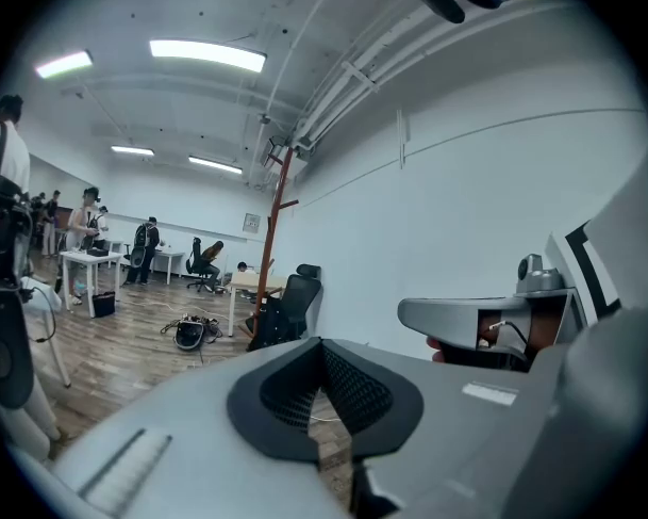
- depth of the spot at pixel [468, 279]: 0.7 m.
- range the spot at pixel [413, 224] to the spot at pixel [296, 232]: 2.3 m.
- depth to the spot at pixel [296, 232]: 3.0 m.
- farther one between the spot at pixel [413, 224] and the spot at pixel [345, 328]: The spot at pixel [345, 328].
- the spot at pixel [372, 224] or the spot at pixel [310, 126] farther away: The spot at pixel [310, 126].
